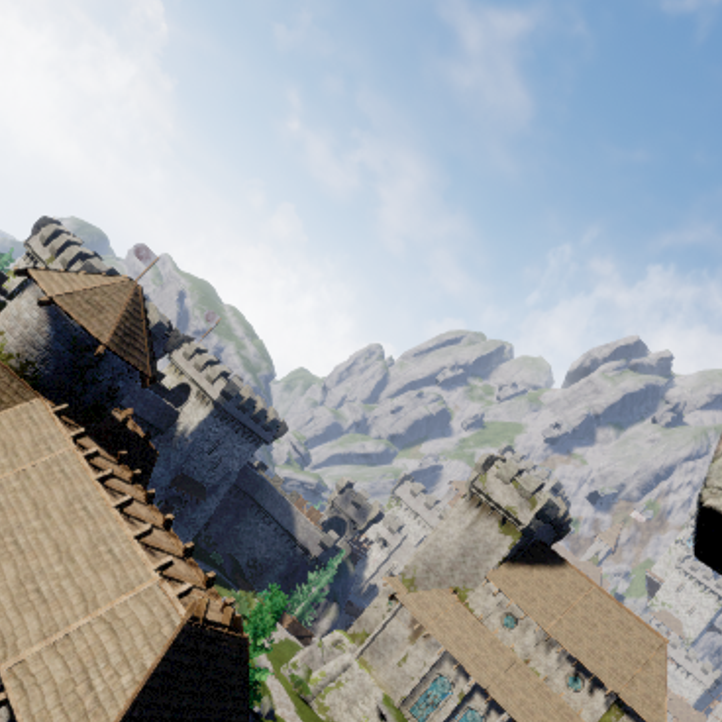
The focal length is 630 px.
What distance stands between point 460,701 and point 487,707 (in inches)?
75.3

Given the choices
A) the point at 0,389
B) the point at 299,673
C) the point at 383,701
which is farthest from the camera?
the point at 299,673

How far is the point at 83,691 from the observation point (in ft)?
43.6

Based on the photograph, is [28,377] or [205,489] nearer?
[28,377]

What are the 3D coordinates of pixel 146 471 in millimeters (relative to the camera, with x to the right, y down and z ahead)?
(-9543, 4921, 27091)

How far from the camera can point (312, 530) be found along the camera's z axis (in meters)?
73.7

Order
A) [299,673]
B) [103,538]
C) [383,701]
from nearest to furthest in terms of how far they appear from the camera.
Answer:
[103,538]
[383,701]
[299,673]

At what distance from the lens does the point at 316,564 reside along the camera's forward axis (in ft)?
242

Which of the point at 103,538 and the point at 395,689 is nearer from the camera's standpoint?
the point at 103,538

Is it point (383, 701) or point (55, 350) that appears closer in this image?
point (55, 350)

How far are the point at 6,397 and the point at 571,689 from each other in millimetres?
43610

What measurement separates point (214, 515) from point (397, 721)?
35.6m

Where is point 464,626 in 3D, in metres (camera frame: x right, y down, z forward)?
(7.75, 20.56, 48.67)

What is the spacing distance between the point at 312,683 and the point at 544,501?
77.1ft

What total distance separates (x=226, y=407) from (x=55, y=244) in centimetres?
2240

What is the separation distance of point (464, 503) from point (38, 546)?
43908mm

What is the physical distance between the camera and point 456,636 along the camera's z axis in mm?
47968

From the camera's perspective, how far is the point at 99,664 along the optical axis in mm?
13790

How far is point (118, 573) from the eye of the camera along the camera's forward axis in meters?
15.7

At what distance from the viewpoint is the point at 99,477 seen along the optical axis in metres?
18.4

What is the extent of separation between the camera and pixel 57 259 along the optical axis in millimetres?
48914

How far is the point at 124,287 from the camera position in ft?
77.9

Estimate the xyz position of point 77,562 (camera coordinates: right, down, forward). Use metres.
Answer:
(-7.42, 5.25, 15.88)
